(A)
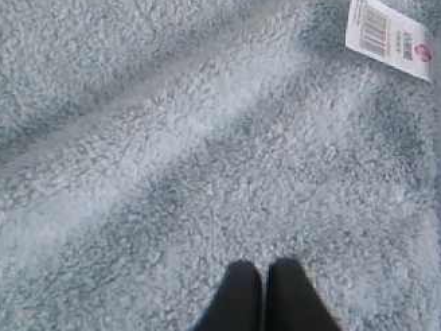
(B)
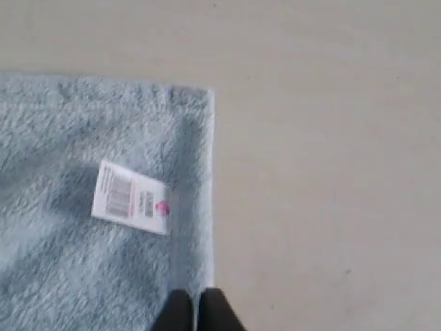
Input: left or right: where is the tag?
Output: left
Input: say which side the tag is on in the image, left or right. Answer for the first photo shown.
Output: right
